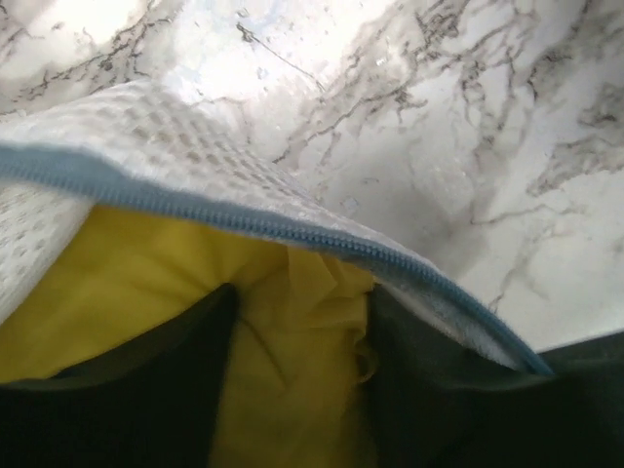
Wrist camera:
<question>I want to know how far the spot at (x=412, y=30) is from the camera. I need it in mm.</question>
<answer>184</answer>
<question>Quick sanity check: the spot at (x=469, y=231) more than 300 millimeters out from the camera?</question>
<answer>no</answer>
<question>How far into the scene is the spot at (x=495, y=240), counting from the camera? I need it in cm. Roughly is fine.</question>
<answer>20</answer>
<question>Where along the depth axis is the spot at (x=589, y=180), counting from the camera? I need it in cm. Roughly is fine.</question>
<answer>20</answer>
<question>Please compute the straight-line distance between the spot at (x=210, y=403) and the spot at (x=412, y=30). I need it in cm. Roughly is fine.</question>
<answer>17</answer>
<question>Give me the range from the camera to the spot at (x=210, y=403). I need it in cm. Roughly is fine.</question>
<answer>11</answer>
